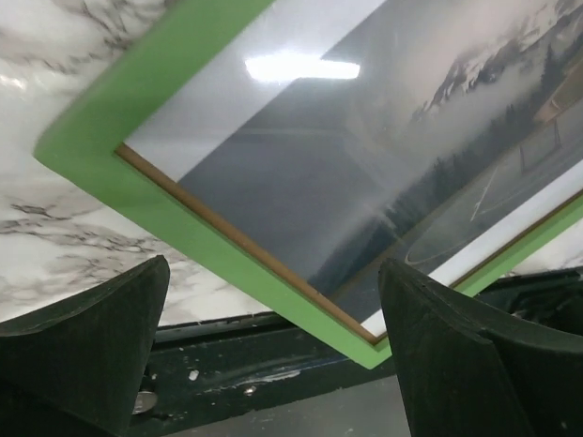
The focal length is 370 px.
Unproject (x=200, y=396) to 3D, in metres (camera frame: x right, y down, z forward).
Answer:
(-0.080, 0.157, 0.320)

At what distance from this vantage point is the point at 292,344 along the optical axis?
32.9 cm

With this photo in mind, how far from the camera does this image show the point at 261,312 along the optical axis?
0.939 feet

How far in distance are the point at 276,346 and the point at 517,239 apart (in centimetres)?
24.8

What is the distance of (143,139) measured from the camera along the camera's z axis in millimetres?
176

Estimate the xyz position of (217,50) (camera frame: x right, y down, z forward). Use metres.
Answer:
(-0.032, -0.072, 0.157)

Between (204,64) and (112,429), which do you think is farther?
(204,64)

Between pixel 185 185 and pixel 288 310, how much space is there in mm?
128

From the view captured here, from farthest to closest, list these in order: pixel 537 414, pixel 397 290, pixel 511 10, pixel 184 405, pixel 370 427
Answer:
pixel 370 427 → pixel 184 405 → pixel 511 10 → pixel 397 290 → pixel 537 414

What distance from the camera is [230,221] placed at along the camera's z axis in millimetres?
221

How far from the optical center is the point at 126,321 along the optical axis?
0.356 feet

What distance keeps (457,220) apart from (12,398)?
0.994ft

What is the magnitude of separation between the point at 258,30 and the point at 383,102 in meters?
0.083

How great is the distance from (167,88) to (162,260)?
0.075 metres

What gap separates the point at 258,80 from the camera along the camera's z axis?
178 mm

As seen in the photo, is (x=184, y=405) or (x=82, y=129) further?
(x=184, y=405)

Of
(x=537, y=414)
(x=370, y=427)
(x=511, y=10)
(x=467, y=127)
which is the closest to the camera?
(x=537, y=414)

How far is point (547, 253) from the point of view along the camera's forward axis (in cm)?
39.5

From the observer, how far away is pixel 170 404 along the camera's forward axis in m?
0.312

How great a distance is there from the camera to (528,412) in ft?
0.200

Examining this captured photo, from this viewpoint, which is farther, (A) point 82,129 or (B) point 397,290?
(A) point 82,129

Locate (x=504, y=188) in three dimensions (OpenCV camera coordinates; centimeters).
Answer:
(17.4, -2.4, 29.8)

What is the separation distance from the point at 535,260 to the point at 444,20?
31.1 centimetres
